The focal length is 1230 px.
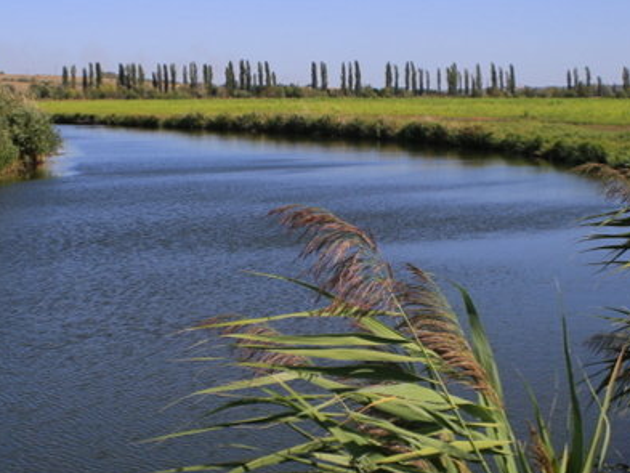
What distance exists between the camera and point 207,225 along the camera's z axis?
22494mm

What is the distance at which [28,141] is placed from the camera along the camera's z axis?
35.0 metres

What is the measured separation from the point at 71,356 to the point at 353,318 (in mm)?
8415

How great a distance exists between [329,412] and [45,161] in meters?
35.3

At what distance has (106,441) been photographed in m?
8.88

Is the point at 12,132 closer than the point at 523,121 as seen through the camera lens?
Yes

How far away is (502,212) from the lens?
24.2 m

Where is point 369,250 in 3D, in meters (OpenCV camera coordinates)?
(0.17, 0.04, 3.75)

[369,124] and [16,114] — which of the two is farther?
[369,124]

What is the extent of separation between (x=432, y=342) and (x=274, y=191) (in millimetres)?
26762

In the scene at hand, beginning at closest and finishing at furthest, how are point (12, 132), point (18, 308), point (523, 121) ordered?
point (18, 308) → point (12, 132) → point (523, 121)

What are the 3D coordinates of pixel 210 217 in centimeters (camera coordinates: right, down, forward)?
(-202, -37, 2381)

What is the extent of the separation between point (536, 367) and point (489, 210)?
47.1ft

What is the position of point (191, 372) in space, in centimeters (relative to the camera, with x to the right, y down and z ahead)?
(-109, 121, 1081)

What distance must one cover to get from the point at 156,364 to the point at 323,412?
24.8 ft

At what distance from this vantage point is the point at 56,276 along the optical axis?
16.7m

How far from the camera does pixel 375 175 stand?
3479 centimetres

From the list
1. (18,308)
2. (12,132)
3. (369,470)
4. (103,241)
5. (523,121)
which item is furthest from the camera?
(523,121)

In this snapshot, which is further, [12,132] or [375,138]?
[375,138]

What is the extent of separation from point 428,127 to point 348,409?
4692cm

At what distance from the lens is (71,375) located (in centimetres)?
1090

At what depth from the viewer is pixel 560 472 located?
3190 mm

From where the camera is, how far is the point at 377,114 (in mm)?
61191
